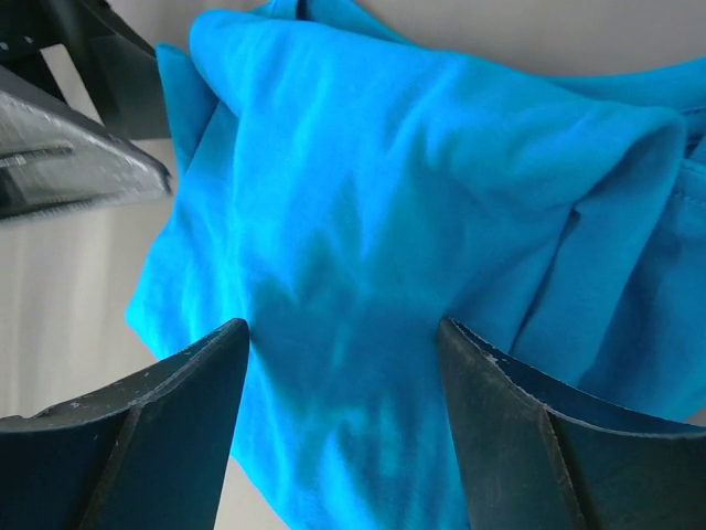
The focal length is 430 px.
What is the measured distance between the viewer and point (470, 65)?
0.120 meters

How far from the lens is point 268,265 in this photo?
0.501 feet

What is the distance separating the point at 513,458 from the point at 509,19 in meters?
0.138

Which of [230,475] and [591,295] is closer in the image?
[591,295]

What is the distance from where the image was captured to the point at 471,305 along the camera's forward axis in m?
0.135

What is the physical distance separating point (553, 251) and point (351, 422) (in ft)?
0.271

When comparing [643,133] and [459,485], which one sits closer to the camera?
[643,133]

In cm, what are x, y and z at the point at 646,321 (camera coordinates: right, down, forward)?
(8.5, 1.5, 12.3)

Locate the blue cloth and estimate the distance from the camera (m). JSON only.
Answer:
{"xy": [419, 166], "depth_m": 0.123}

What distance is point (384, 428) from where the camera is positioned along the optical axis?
0.451ft

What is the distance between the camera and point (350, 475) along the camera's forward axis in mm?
136

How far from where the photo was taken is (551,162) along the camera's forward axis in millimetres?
108

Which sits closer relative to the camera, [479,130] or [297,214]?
[479,130]

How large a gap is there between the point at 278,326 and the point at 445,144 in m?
0.081

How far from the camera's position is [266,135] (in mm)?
152

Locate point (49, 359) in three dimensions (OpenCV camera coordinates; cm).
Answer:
(-28.8, 8.6, 40.4)

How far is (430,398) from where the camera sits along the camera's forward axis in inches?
5.37

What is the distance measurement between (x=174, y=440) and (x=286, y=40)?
130 mm
